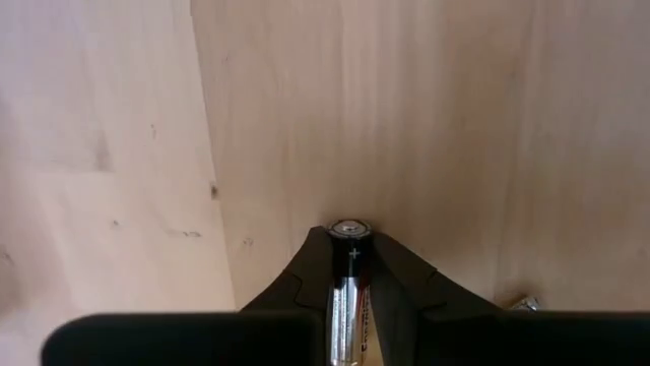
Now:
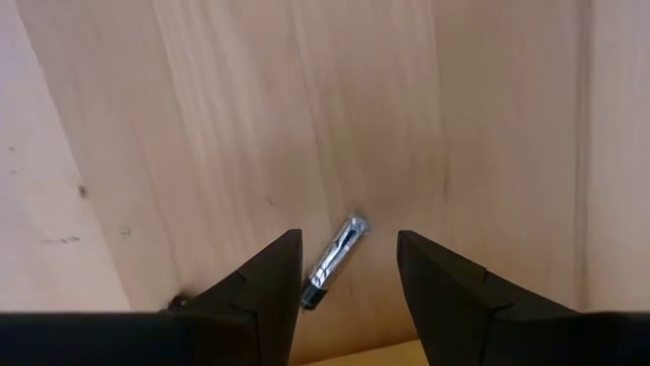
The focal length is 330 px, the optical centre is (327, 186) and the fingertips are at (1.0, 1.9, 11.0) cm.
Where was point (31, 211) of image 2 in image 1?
[157, 197]
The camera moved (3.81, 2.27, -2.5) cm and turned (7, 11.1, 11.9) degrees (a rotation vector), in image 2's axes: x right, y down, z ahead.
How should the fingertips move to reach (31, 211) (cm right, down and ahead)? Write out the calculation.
Match in image 1: (157, 197)
Lens distortion: small
Without the rotation = (157, 197) rotated by (-7, -11.1, -11.9) degrees = (73, 290)
Parallax in y = 290 - 211 = 79 px
Pixels from centre = 290 - 186 = 104 px
Depth = (focal length * move down - pixels from centre * move ahead) / parallax = (330 * 2.27 - 104 * (-2.5)) / 79 = (749.1 - (-260)) / 79 = 1009.1 / 79 = 12.8 cm
Right of the camera = (x - centre x) * depth / focal length = (31 - 327) * 12.8 / 330 = -11.5 cm
Down from the camera = (y - centre y) * depth / focal length = (211 - 186) * 12.8 / 330 = 1.0 cm
From the fingertips = (right, down, depth) - fingertips = (-11.5, 1.0, 12.8) - (1.0, 1.9, 11.0) = (-12.5, -0.9, 1.8) cm
Between the fingers? no
